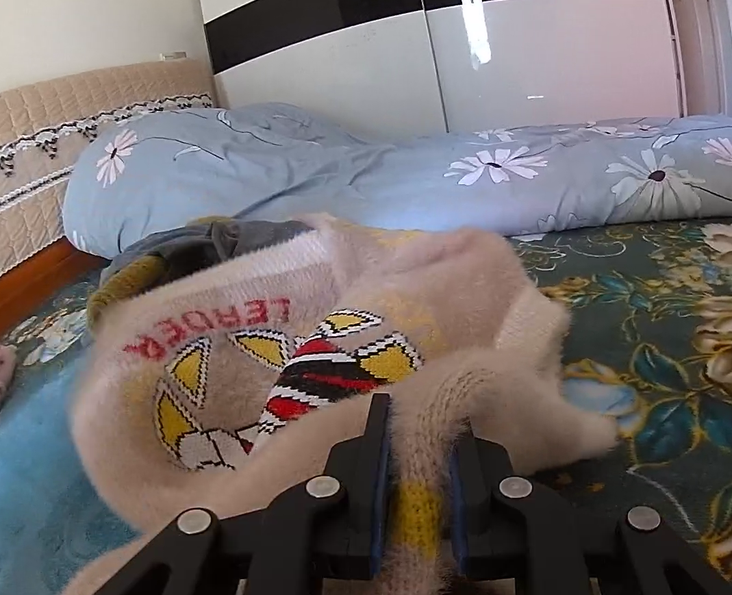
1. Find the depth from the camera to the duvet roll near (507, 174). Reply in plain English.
That's 0.59 meters.
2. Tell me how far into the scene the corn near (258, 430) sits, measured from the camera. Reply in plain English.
The camera can't see the corn from here.
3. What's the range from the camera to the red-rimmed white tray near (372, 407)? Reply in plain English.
I can't tell, because I don't see any red-rimmed white tray.
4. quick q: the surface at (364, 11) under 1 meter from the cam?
no
